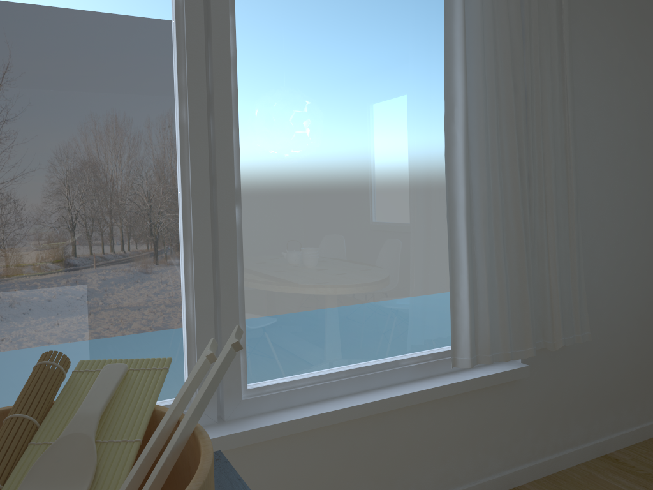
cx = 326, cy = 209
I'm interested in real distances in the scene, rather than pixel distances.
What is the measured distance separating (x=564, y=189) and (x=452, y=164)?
0.63 metres

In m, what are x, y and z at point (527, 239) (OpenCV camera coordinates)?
(0.85, 0.13, 2.38)

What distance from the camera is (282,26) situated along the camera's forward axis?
2079mm

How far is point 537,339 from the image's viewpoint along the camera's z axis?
96.5 inches

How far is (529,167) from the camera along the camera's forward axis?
95.4 inches

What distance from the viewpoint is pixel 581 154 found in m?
2.70

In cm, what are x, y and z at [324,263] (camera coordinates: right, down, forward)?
(-1, 21, 217)

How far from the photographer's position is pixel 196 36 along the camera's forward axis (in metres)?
1.90

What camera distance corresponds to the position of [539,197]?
2469 mm

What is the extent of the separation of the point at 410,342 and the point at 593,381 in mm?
1067

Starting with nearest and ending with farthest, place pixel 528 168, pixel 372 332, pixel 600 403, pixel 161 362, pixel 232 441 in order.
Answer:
pixel 161 362
pixel 232 441
pixel 372 332
pixel 528 168
pixel 600 403

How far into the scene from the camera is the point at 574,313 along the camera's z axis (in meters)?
2.58

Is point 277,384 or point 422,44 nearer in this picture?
point 277,384

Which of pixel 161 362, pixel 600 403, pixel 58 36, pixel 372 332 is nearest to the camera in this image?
pixel 161 362

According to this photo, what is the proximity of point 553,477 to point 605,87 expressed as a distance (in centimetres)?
187

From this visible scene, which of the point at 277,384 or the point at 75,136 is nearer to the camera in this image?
the point at 75,136

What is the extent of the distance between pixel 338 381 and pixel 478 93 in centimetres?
127

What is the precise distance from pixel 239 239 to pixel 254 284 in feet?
0.57

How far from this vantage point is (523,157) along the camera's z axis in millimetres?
2379

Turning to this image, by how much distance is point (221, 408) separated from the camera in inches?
78.1

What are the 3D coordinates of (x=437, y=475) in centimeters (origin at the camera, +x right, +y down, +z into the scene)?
(46, 109, 231)

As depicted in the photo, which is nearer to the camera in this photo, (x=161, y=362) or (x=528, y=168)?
(x=161, y=362)

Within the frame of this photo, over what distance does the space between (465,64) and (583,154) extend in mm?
867
